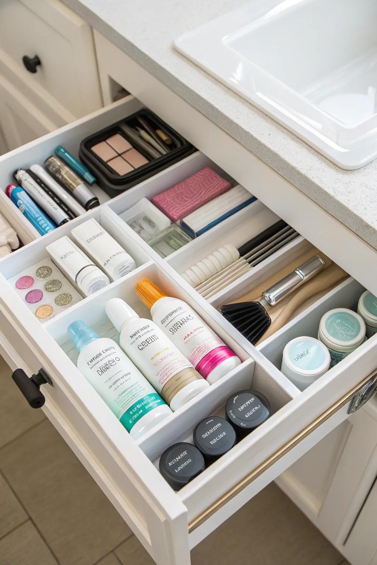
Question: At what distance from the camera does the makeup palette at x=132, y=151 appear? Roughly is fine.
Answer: 45 inches

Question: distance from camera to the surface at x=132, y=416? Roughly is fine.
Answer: 35 inches

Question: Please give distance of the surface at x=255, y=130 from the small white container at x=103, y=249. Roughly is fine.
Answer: 9 inches

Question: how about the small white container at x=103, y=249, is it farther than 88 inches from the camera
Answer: no

